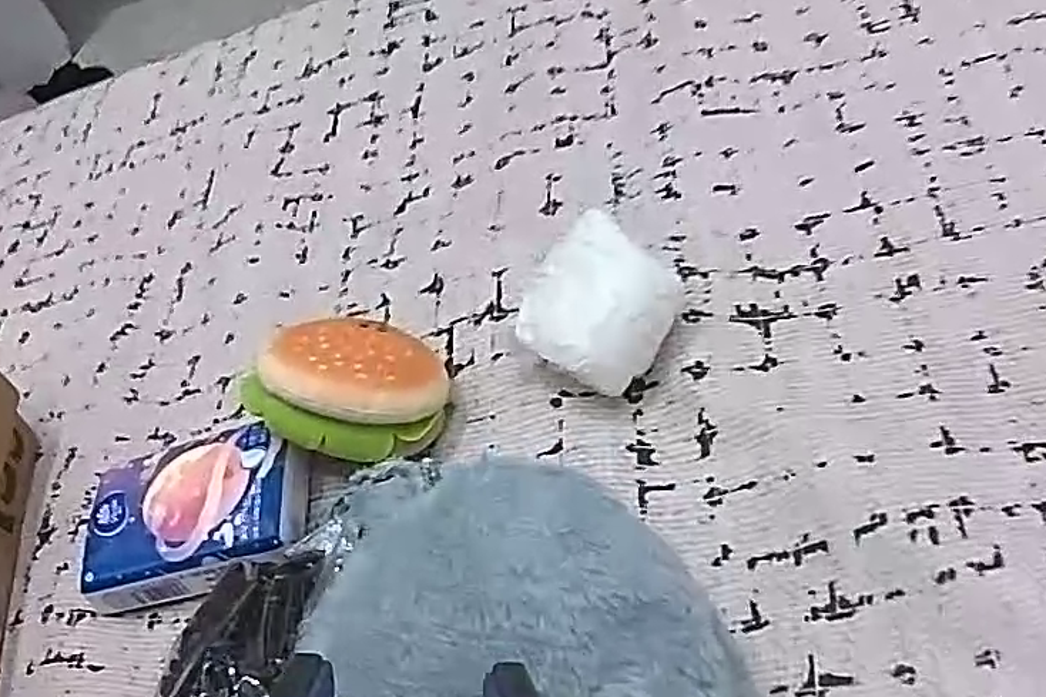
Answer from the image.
To pick up the white soft block at (600,307), how wide is it across?
43mm
Next, the distance between the grey-blue plush at (505,558) and the white soft block at (600,307).
119mm
